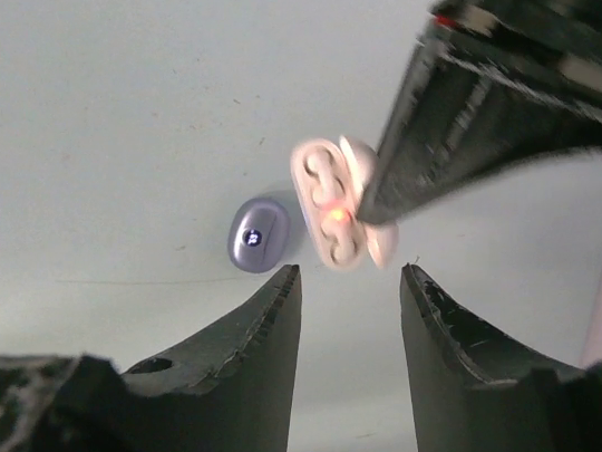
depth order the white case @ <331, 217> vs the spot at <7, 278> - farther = spot at <7, 278>
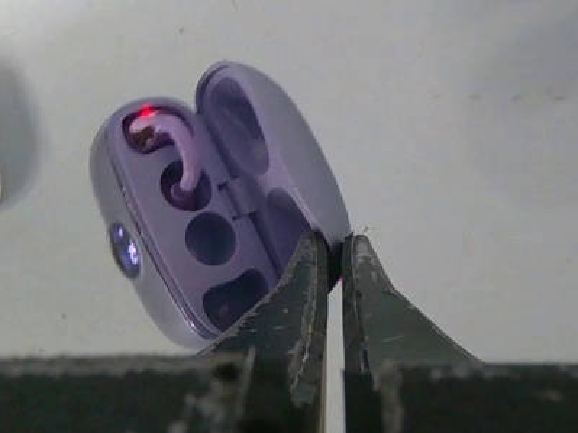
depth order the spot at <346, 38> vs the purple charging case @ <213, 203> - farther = spot at <346, 38>
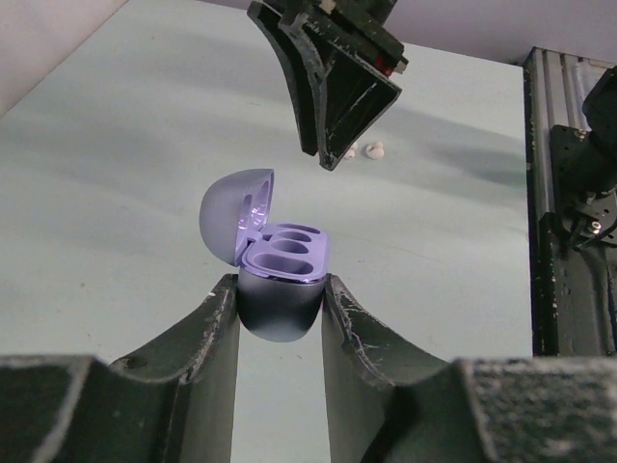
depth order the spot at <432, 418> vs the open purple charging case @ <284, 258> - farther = open purple charging case @ <284, 258>
